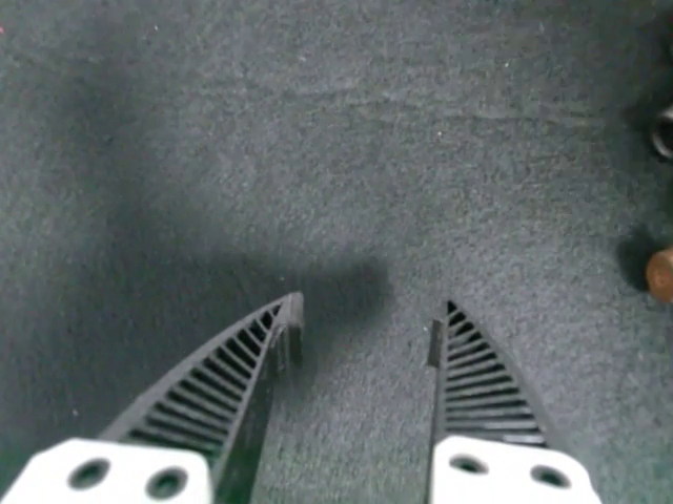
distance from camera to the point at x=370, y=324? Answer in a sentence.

I'd estimate 146 mm.

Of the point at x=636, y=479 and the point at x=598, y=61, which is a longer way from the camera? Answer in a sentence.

The farther one is the point at x=598, y=61.

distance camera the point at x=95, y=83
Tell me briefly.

Close to 170 mm.

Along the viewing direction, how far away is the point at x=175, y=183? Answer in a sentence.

I'd say 160 mm.

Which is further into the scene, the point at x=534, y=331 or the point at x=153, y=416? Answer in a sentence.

The point at x=534, y=331 is deeper.

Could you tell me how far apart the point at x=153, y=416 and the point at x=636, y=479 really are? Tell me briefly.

Around 131 mm, point to point.

